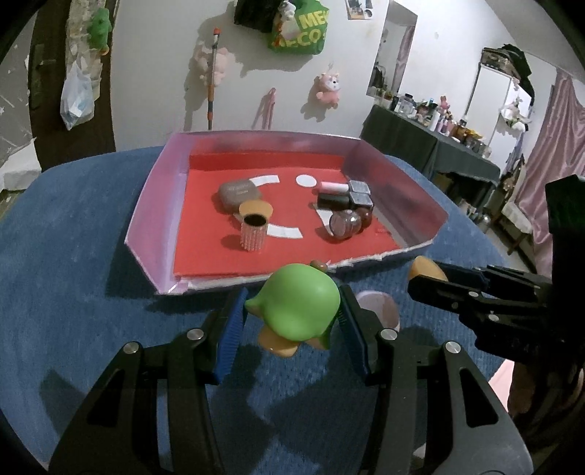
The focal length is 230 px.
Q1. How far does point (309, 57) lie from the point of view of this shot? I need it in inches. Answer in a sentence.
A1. Point (309, 57) has a depth from the camera of 43.5 inches.

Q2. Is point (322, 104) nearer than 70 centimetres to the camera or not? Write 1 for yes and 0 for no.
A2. 0

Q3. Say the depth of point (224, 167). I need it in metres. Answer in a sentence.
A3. Along the camera's viewing axis, point (224, 167) is 0.325 metres out.

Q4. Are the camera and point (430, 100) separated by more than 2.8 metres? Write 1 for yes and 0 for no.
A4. 0

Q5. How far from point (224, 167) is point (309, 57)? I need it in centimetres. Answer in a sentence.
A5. Point (309, 57) and point (224, 167) sit about 129.8 centimetres from each other.

